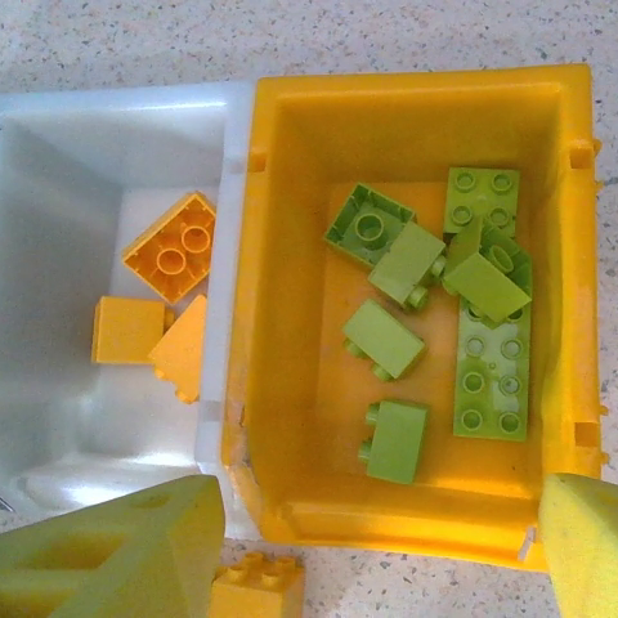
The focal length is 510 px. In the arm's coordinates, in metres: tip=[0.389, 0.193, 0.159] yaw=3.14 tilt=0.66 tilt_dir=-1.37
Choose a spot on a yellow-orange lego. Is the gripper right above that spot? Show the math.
Yellow-orange lego: at (255, 589)
Where the gripper would land: (425, 451)
Offset right in the image ≈ -0.073 m
Offset up in the image ≈ -0.056 m
Image right, in the arm's axes = (cos(yaw), sin(yaw)) = (cos(3.14), sin(3.14)) = (-1.000, 0.002)
Image up, in the arm's axes = (-sin(yaw), cos(yaw)) = (-0.002, -1.000)
Move = offset right · image right + offset up · image up = -0.073 · (-1.000, 0.002) + (-0.056) · (-0.002, -1.000) = (0.073, 0.056) m
New position = tip + move = (0.389, 0.193) + (0.073, 0.056) = (0.462, 0.249) m
Distance to move = √(0.073² + 0.056²) = 0.092 m
Lined up (within 0.02 m)? 0.092 ≥ 0.02, so no
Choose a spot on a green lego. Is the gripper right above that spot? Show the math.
Green lego: at (389, 453)
Where the gripper would land: (425, 451)
Offset right in the image ≈ -0.014 m
Offset up in the image ≈ 0.000 m
Image right, in the arm's axes = (cos(yaw), sin(yaw)) = (cos(3.14), sin(3.14)) = (-1.000, 0.002)
Image up, in the arm's axes = (-sin(yaw), cos(yaw)) = (-0.002, -1.000)
Move = offset right · image right + offset up · image up = -0.014 · (-1.000, 0.002) + 0.000 · (-0.002, -1.000) = (0.014, 0.000) m
New position = tip + move = (0.389, 0.193) + (0.014, 0.000) = (0.403, 0.193) m
Distance to move = √(0.014² + 0.000²) = 0.014 m
Lined up (within 0.02 m)? 0.014 < 0.02, so yes
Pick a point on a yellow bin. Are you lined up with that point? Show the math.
Yellow bin: at (337, 131)
Where the gripper would land: (425, 451)
Offset right in the image ≈ -0.029 m
Offset up in the image ≈ 0.127 m
Image right, in the arm's axes = (cos(yaw), sin(yaw)) = (cos(3.14), sin(3.14)) = (-1.000, 0.002)
Image up, in the arm's axes = (-sin(yaw), cos(yaw)) = (-0.002, -1.000)
Move = offset right · image right + offset up · image up = -0.029 · (-1.000, 0.002) + 0.127 · (-0.002, -1.000) = (0.029, -0.127) m
New position = tip + move = (0.389, 0.193) + (0.029, -0.127) = (0.418, 0.066) m
Distance to move = √(0.029² + (-0.127)²) = 0.130 m
Lined up (within 0.02 m)? 0.130 ≥ 0.02, so no
